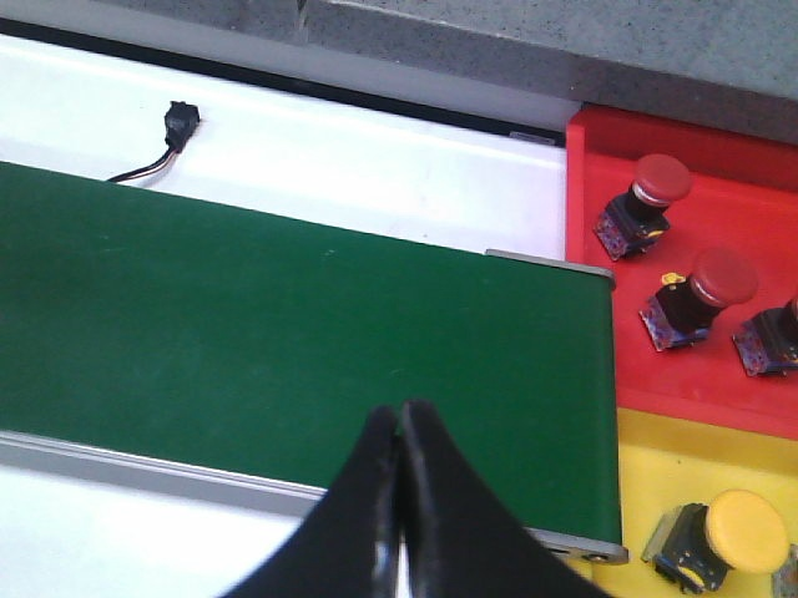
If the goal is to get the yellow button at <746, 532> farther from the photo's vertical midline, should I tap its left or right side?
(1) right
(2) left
2
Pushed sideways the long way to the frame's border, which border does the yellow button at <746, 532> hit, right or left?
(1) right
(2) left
2
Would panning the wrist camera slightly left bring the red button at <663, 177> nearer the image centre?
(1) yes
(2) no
2
